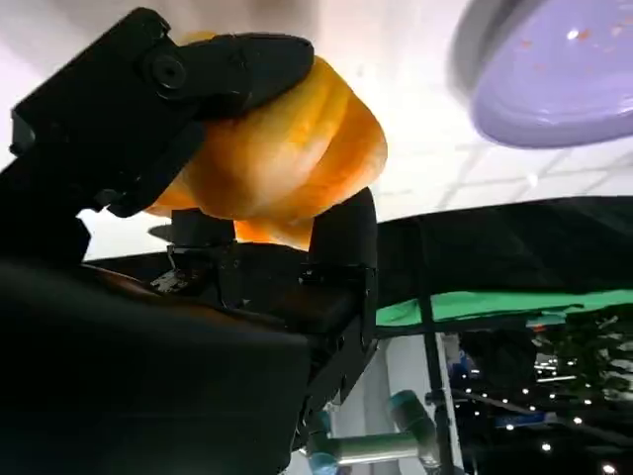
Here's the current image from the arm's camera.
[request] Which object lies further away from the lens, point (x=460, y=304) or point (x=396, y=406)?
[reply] As for point (x=460, y=304) and point (x=396, y=406), the farther away is point (x=396, y=406).
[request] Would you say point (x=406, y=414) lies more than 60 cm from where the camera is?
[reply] Yes.
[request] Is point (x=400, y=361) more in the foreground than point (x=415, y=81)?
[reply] No.
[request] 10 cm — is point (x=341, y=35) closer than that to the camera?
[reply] No.
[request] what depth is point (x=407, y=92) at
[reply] Point (x=407, y=92) sits 23.4 cm from the camera.
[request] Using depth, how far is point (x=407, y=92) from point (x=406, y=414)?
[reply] Between point (x=407, y=92) and point (x=406, y=414), the distance is 116.0 cm.
